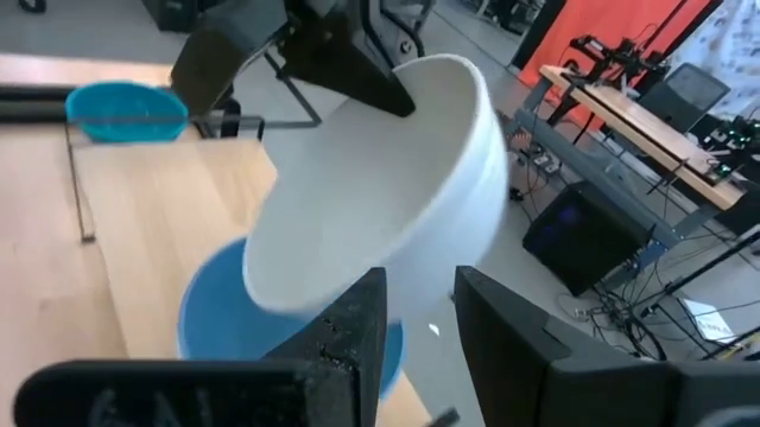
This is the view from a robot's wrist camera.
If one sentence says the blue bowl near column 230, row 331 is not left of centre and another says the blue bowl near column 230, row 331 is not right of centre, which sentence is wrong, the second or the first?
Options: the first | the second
the first
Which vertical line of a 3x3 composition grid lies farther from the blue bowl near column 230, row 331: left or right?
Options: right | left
right
